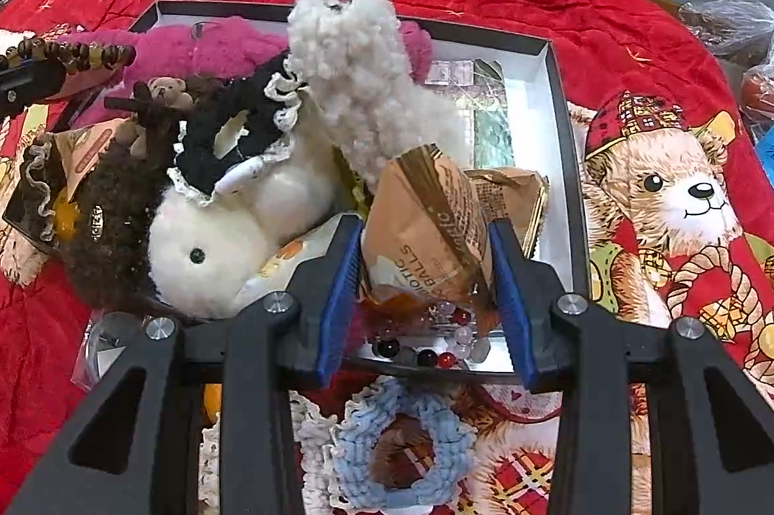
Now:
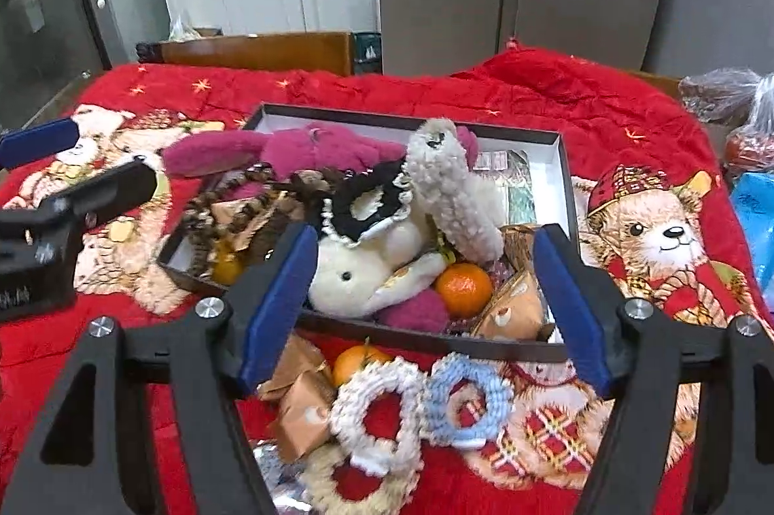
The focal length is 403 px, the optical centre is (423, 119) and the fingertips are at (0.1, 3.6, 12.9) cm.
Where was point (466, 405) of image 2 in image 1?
[404, 451]
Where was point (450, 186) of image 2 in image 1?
[368, 85]
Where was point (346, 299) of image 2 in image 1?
[201, 294]
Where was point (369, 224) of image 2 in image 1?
[226, 167]
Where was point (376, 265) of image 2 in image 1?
[248, 237]
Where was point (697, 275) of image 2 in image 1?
[731, 253]
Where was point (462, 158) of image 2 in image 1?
[397, 41]
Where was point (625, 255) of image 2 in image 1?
[636, 219]
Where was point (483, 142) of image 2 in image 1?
[441, 46]
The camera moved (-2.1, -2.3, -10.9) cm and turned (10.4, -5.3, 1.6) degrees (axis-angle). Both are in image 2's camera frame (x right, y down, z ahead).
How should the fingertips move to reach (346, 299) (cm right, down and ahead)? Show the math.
Same point in image 1: (201, 294)
Lens distortion: too large to triangulate
Depth by eye: about 22.1 cm
Right of the camera: about -4.6 cm
Down from the camera: about 10.8 cm
From the fingertips = (right, down, depth) - fingertips = (-4.6, 10.8, 22.1) - (0.1, 3.6, 12.9) = (-4.7, 7.2, 9.2) cm
Between the fingers? no
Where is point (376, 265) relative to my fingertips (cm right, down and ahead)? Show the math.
Same point in image 1: (248, 237)
Lens distortion: too large to triangulate
Depth by eye: about 23.4 cm
Right of the camera: about -2.9 cm
Down from the camera: about 8.9 cm
From the fingertips = (right, down, depth) - fingertips = (-2.9, 8.9, 23.4) - (0.1, 3.6, 12.9) = (-3.0, 5.3, 10.5) cm
Between the fingers? no
